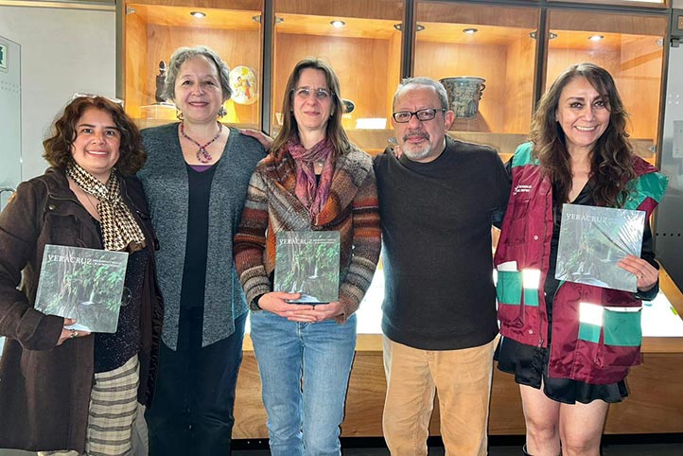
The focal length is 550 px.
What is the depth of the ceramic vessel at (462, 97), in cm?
283.4
